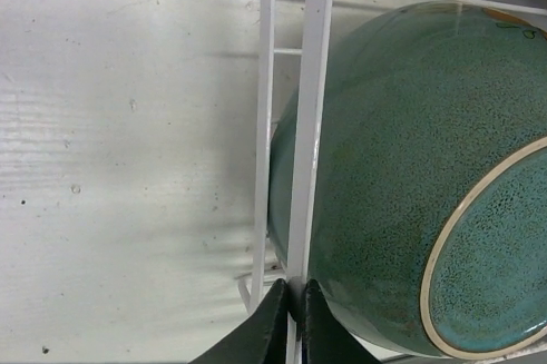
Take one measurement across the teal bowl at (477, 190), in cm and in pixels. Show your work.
Real span ≈ 12.2 cm
Edge pixels: (458, 356), (494, 12)
Apparent span = √((494 − 458)² + (356 − 12)²) = 346 px
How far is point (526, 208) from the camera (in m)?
0.141
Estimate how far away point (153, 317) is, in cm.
24.5
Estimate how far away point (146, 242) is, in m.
0.224
